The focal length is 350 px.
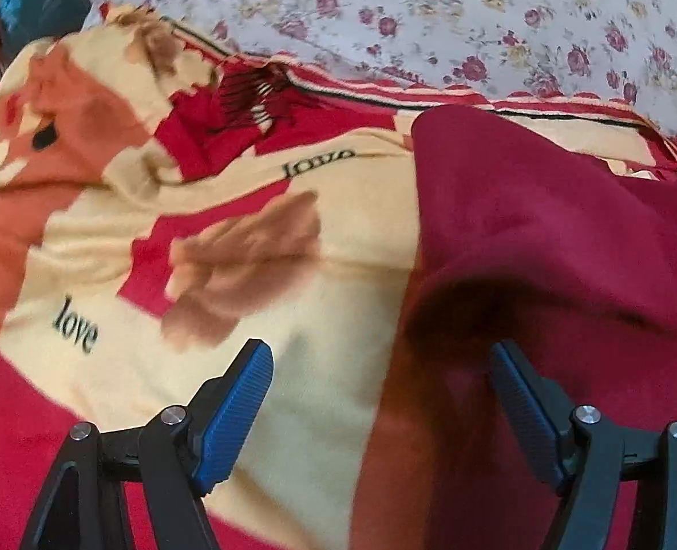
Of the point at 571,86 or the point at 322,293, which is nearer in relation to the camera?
the point at 322,293

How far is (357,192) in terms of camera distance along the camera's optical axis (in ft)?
0.720

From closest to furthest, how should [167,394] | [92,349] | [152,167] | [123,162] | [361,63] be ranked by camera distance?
[167,394], [92,349], [123,162], [152,167], [361,63]

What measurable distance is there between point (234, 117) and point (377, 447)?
0.283m

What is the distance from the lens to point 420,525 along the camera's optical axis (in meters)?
0.103

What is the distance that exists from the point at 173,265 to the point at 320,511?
163 millimetres

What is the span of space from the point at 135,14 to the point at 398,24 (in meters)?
0.338

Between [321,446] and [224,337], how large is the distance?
0.070 m

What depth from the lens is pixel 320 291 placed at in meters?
0.171

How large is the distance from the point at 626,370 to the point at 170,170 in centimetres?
32.3

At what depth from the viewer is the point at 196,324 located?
0.567 ft

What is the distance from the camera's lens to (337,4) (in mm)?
281

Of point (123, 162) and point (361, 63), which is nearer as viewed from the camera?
point (123, 162)

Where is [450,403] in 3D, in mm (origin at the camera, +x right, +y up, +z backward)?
(43, -51, -127)

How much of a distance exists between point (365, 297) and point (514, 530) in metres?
0.121

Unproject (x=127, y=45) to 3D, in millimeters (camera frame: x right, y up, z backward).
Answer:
(-234, 231, -262)

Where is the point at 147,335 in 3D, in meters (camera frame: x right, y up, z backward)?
(-0.107, -0.035, -0.175)

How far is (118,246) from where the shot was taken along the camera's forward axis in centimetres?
20.2

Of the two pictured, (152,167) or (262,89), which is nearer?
(152,167)

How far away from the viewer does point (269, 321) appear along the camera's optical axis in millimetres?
162

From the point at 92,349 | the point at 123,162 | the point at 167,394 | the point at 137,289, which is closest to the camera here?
the point at 167,394

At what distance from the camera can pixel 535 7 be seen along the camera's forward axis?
8.87 inches

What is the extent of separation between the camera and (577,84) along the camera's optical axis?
0.814 feet
